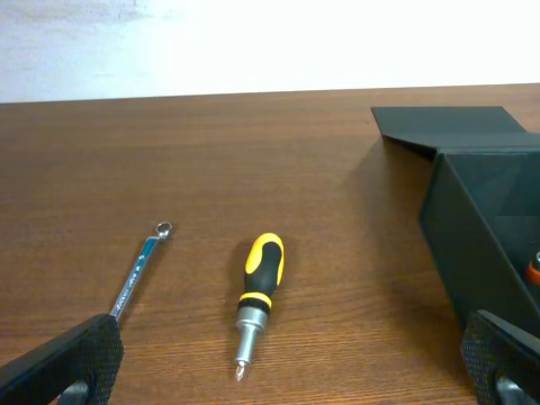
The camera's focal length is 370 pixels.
the yellow-and-black plastic tool handle near 264,263 less than 0.1 metres from the end effector fingertips
Answer yes or no. Answer: No.
